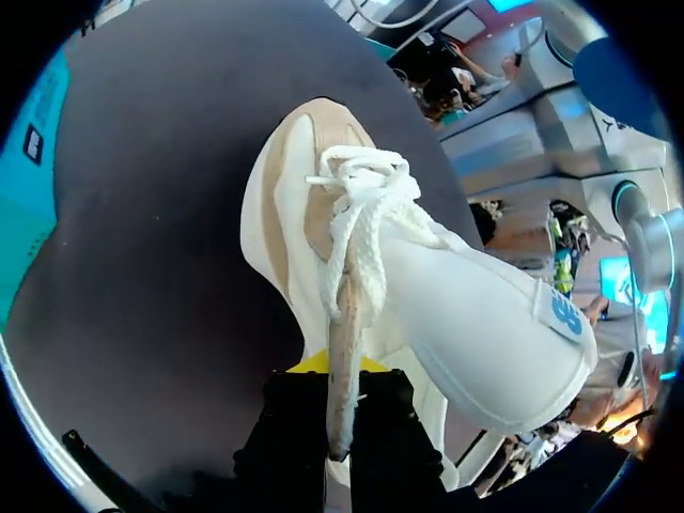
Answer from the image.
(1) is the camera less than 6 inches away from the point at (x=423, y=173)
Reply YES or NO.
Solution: NO
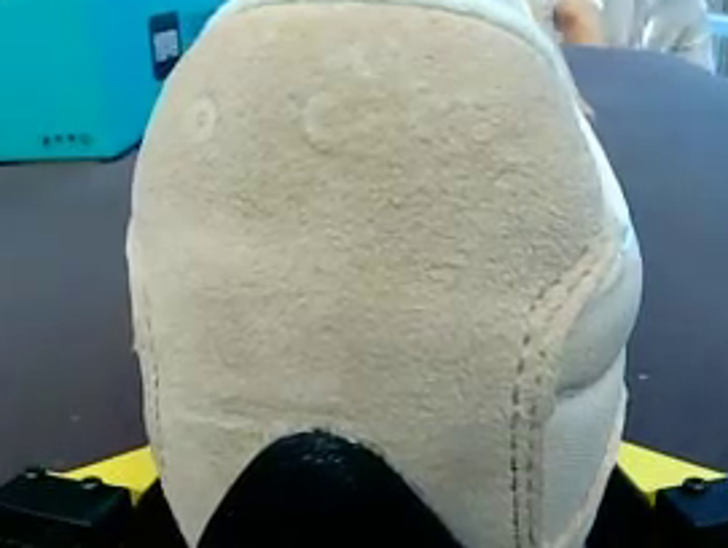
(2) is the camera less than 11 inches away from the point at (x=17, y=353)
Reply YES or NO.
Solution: YES
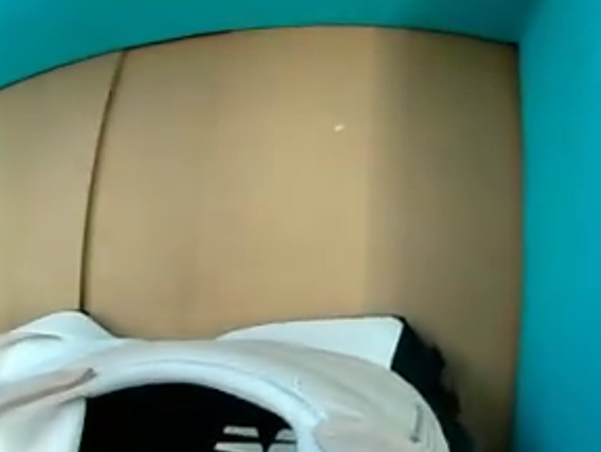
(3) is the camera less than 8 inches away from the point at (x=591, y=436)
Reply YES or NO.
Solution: YES
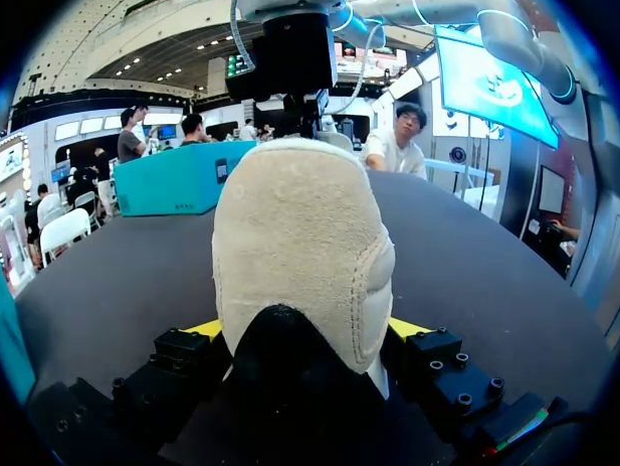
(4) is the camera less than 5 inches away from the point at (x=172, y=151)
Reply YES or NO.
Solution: NO
